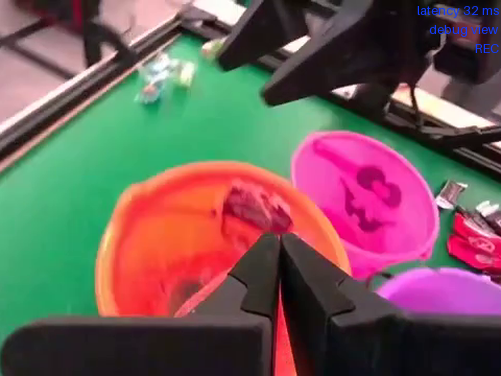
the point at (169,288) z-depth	28 cm.
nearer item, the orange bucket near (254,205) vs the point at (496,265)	The orange bucket near (254,205).
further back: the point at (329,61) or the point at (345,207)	The point at (345,207).
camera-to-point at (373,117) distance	57 cm.
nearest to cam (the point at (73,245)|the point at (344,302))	The point at (344,302).
